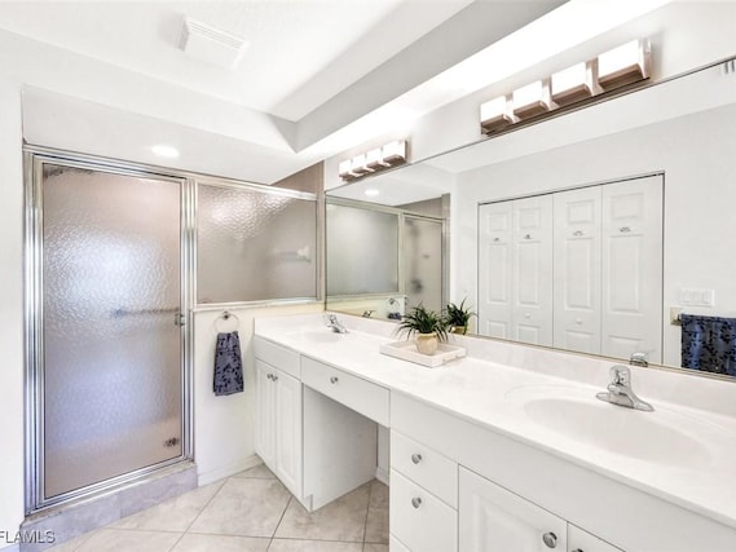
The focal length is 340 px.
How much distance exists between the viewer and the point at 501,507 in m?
0.91

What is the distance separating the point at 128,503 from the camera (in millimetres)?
1869

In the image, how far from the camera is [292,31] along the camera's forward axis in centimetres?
140

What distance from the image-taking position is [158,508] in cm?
191

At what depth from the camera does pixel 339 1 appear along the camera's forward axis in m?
1.25

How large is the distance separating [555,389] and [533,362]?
19cm

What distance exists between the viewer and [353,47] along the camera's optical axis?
1.49m

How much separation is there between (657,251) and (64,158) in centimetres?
259

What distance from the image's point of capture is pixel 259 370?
7.28 feet

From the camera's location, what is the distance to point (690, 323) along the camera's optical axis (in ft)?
3.29

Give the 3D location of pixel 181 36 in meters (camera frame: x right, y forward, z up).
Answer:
(-0.76, 1.42, 0.99)

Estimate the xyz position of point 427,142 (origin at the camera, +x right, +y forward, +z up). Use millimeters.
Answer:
(314, 1750, 693)

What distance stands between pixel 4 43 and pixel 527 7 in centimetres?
197

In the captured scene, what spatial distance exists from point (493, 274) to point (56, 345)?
2165 mm

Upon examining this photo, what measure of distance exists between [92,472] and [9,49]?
199 centimetres

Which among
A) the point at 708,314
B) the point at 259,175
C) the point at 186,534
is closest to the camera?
the point at 708,314

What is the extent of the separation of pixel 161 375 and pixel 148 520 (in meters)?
0.73

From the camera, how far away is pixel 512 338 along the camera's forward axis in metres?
1.45

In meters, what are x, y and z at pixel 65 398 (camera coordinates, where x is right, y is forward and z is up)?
(-1.53, 1.77, -0.62)

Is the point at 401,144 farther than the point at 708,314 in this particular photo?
Yes

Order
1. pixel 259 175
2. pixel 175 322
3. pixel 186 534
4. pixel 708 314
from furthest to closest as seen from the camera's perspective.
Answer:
pixel 259 175 > pixel 175 322 > pixel 186 534 > pixel 708 314

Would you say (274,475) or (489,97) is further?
(274,475)

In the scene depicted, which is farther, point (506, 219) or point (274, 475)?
point (274, 475)
